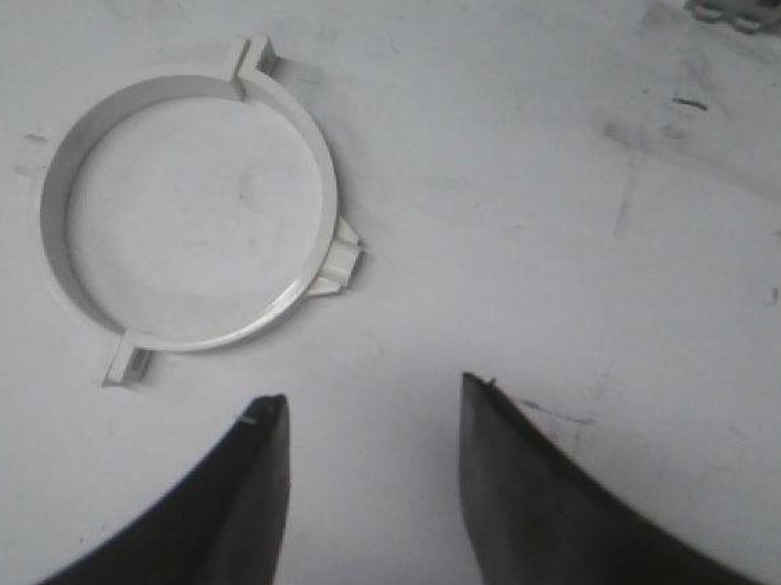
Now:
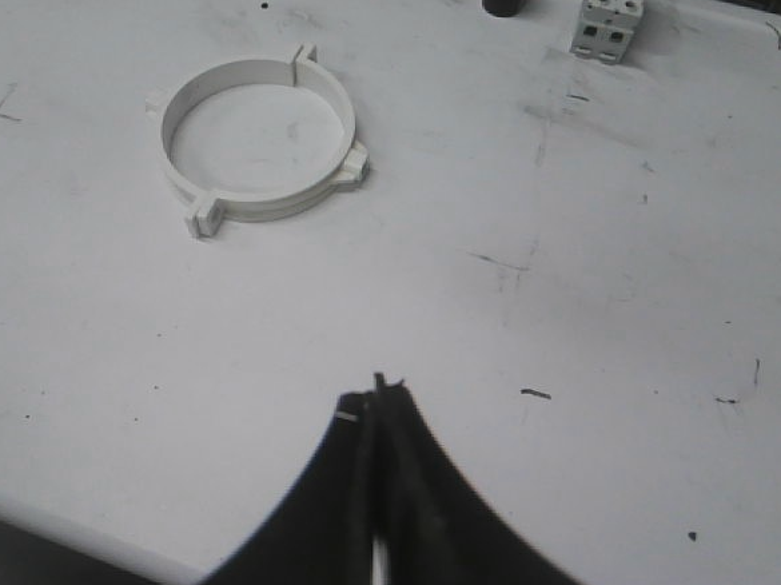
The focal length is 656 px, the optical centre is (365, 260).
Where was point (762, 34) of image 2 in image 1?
out of view
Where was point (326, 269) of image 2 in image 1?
[303, 431]
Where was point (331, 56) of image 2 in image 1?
[299, 38]
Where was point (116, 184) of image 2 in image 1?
out of view
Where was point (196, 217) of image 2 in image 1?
[109, 378]
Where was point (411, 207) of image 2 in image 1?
[425, 321]
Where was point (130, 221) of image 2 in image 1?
[20, 360]
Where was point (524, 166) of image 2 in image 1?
[596, 240]
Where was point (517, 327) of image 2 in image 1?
hidden
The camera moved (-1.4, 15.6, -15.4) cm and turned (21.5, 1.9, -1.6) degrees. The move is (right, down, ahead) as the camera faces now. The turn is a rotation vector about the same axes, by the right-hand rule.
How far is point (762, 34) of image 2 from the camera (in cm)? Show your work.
In image 1: out of view, so can't triangulate
Depth by eye ~ 48.1 cm
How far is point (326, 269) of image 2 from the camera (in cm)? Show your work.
In image 1: (303, 431)
Lens distortion: small
Corrected for the turn = (303, 431) rotated by (-21.5, -1.9, 1.6) degrees = (257, 737)
Parallax in y = 737 - 269 = 468 px
Pixels from centre = 737 - 260 = 477 px
Depth = (focal length * move down - pixels from centre * move ahead) / parallax = (656 * 15.6 - 477 * (-15.4)) / 468 = (10233.6 - (-7345.8)) / 468 = 17579.4 / 468 = 37.6 cm
